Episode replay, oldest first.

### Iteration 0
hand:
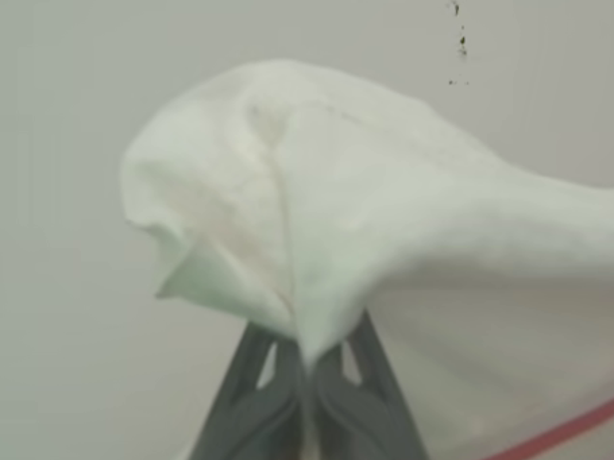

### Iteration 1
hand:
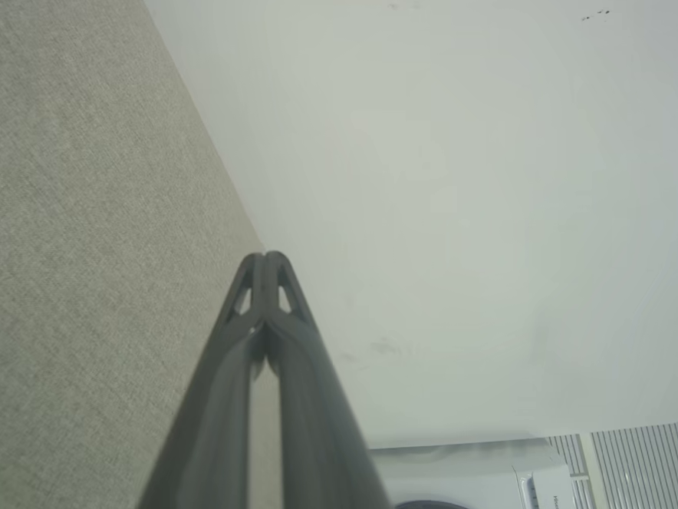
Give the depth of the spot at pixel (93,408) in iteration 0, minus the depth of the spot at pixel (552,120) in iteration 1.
-30.8 centimetres.
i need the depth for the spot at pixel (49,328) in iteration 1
15.7 centimetres.
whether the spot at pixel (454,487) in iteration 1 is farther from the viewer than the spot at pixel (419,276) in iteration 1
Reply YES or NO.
YES.
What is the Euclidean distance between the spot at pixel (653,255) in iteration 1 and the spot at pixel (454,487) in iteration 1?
82.3 centimetres.
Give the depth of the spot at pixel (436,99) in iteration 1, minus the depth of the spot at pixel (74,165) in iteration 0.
26.1 centimetres.
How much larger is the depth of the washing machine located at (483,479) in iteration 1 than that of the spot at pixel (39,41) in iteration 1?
102.4 centimetres.
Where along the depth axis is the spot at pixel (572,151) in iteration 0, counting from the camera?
36.1 centimetres.
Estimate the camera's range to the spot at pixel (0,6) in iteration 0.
33.7 centimetres.
